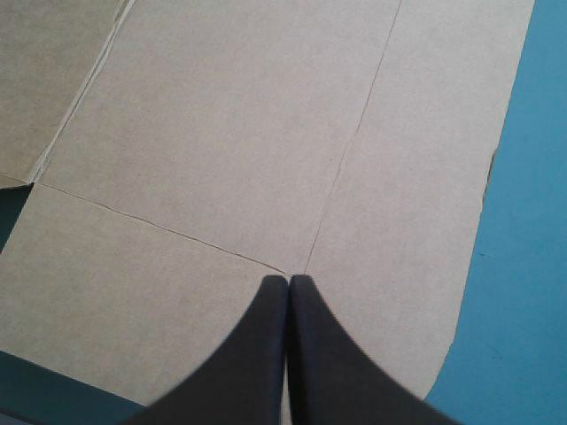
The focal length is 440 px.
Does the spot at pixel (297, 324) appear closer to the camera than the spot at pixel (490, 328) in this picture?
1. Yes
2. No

1

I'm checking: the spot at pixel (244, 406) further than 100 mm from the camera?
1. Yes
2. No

2

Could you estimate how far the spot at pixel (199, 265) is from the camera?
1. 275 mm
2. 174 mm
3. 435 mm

1

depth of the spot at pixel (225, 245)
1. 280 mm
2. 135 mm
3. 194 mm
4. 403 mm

1

